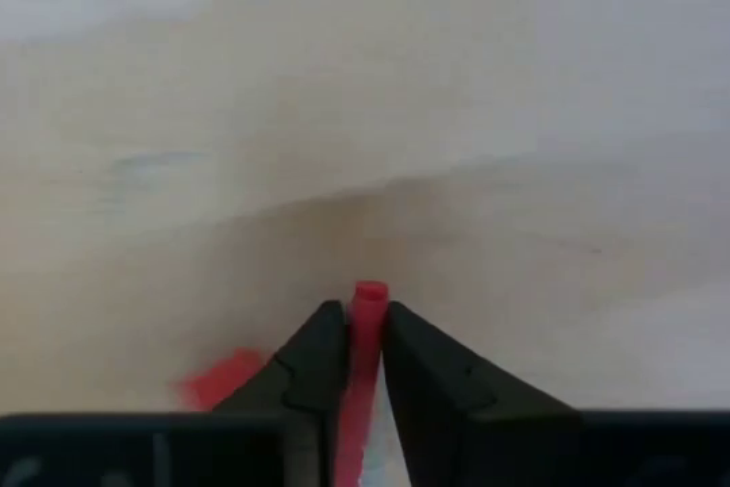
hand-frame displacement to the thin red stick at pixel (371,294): 0.1 centimetres right, 1.0 centimetres up and 0.4 centimetres back
